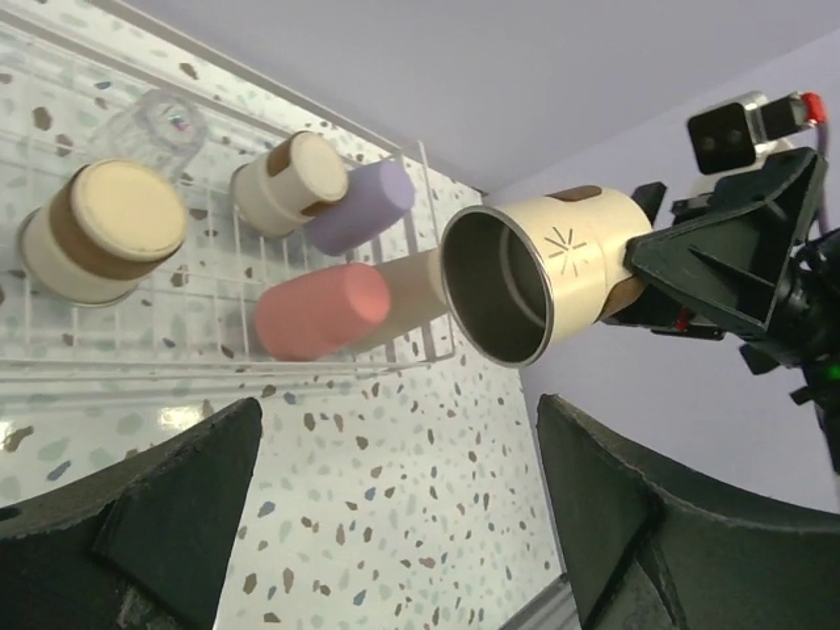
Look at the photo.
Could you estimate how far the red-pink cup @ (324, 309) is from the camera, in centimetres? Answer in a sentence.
From the lens, the red-pink cup @ (324, 309) is about 41.6 centimetres away.

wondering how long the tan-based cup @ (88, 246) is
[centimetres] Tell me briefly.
The estimated length of the tan-based cup @ (88, 246) is 10.4 centimetres.

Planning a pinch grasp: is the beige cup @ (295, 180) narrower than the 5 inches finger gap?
yep

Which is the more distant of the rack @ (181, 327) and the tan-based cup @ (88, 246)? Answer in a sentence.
Between the rack @ (181, 327) and the tan-based cup @ (88, 246), the one lying at greater depth is the rack.

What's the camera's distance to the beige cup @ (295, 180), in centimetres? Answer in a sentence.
The beige cup @ (295, 180) appears at a camera distance of 43.2 centimetres.

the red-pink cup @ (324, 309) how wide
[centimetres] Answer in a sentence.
The span of the red-pink cup @ (324, 309) from edge to edge is 7.0 centimetres.

